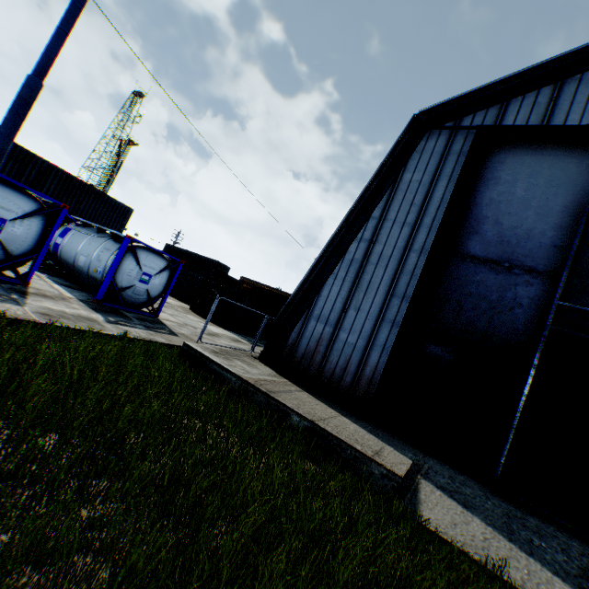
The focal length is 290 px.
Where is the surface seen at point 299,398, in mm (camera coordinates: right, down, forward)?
(139, 2874, 8102)

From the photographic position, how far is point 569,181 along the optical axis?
9.02m

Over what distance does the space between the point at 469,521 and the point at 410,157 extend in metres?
11.0

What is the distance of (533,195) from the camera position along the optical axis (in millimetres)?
9352

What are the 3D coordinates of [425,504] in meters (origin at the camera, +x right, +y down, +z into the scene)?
(2.55, 4.08, 5.72)

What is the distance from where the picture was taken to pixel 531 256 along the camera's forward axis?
892 cm

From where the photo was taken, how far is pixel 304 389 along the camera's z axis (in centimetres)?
955

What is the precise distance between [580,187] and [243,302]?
18265 millimetres

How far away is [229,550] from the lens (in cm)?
276

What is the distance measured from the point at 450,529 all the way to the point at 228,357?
22.6ft

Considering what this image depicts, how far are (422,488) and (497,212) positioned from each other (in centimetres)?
861

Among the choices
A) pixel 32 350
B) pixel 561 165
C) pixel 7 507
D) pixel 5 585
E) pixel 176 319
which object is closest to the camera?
pixel 5 585

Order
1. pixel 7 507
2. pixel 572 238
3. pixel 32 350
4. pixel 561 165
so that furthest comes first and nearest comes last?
pixel 561 165, pixel 572 238, pixel 32 350, pixel 7 507

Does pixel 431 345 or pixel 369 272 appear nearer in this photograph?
pixel 431 345

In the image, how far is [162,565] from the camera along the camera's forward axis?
8.18ft

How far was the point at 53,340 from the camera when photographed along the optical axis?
5.88 metres

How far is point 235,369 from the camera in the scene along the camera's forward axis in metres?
8.33

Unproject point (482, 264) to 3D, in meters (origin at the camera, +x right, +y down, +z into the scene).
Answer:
(6.05, -0.96, 9.47)

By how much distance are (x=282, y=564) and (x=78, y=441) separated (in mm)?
2714

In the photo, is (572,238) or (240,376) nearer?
(240,376)

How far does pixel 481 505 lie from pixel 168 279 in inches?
551

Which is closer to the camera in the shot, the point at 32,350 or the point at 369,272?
the point at 32,350

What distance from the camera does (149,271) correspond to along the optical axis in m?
13.2
